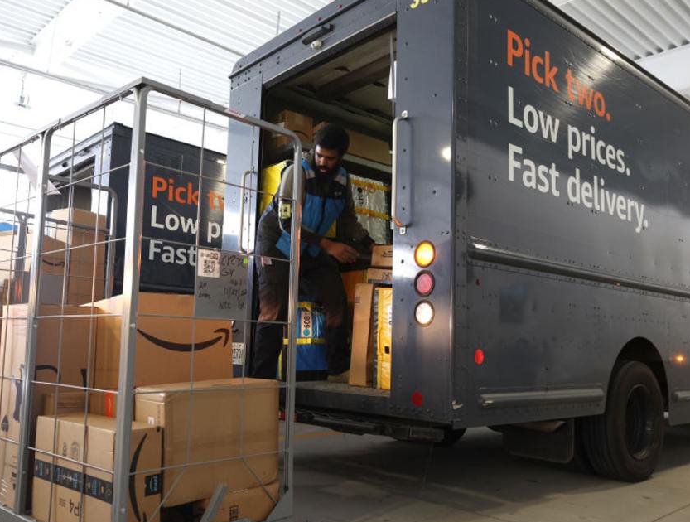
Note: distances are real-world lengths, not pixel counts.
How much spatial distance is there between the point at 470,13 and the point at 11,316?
294 cm

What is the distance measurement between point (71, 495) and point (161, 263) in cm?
469

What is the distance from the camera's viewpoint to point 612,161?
457 cm

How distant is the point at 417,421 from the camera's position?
11.6 ft

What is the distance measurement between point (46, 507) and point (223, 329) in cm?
112

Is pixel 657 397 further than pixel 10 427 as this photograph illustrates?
Yes

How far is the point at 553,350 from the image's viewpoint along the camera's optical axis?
3882 millimetres

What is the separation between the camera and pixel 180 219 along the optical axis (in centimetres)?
738

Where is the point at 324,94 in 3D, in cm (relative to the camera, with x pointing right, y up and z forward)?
(-18, 141, 552)

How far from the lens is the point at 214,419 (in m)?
2.80

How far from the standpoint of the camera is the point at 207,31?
35.9 ft

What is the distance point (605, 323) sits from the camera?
4.33 m

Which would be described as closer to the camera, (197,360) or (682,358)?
(197,360)

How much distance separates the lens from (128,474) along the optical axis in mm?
2460

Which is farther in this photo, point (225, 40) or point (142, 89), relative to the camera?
point (225, 40)

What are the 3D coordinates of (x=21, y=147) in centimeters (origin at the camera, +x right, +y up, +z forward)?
(-179, 63, 357)

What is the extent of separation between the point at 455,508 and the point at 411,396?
1020 millimetres

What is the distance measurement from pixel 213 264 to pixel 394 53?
2.07m

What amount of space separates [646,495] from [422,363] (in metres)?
2.21

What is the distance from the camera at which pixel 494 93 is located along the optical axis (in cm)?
364

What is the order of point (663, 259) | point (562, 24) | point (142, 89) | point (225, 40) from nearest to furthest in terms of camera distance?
point (142, 89) < point (562, 24) < point (663, 259) < point (225, 40)

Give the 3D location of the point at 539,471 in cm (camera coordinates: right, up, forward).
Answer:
(157, -170, 516)

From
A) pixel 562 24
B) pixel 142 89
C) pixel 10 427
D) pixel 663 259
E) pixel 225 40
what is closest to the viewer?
pixel 142 89
